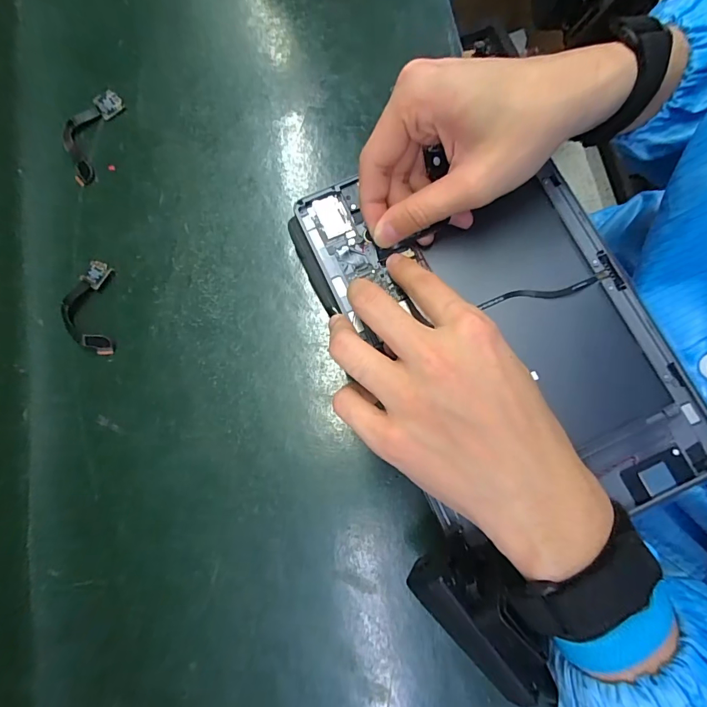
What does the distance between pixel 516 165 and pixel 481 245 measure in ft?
0.224

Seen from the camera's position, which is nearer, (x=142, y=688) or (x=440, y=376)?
(x=440, y=376)

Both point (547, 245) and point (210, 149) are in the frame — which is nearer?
point (547, 245)

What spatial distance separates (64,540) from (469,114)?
1.126 ft

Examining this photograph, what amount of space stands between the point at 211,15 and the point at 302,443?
14.04 inches

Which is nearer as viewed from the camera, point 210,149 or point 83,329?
point 83,329

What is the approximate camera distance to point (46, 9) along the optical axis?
348 mm

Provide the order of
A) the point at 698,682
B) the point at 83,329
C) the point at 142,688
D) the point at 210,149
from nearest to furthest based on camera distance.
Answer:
the point at 698,682
the point at 142,688
the point at 83,329
the point at 210,149

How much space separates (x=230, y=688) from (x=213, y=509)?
0.102 meters

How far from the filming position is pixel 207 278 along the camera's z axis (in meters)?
0.298

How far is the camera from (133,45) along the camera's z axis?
0.342 metres

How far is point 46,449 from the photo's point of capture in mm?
275

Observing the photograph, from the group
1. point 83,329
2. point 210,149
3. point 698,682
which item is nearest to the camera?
point 698,682

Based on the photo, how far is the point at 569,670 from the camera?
0.192m

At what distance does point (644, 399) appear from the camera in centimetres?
24.7

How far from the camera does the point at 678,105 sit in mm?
245

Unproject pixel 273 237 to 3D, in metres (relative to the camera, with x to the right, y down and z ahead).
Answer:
(-0.058, -0.085, 0.304)

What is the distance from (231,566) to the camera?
262 mm

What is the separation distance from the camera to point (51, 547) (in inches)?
10.34

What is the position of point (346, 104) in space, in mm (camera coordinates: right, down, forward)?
(-5, -192, 322)

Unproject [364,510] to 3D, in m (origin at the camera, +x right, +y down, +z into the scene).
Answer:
(0.007, 0.100, 0.265)

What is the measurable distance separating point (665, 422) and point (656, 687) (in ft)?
0.443

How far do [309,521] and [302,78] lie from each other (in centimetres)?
32.7
